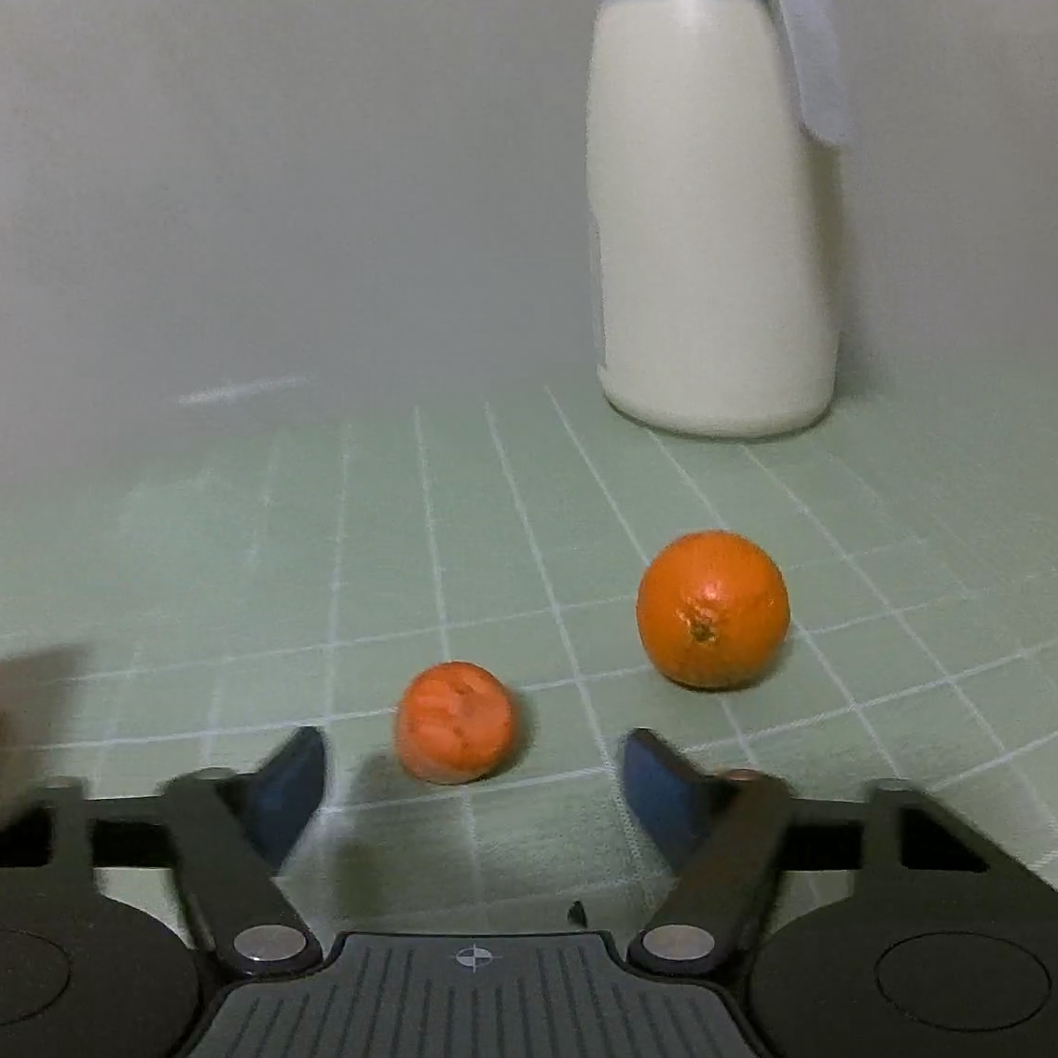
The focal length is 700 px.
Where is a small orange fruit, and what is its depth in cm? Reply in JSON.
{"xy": [456, 723], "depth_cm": 16.6}
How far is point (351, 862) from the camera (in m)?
0.16
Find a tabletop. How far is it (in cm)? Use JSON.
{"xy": [894, 723], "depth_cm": 16.6}
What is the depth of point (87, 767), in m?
0.19
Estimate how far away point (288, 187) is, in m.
0.35
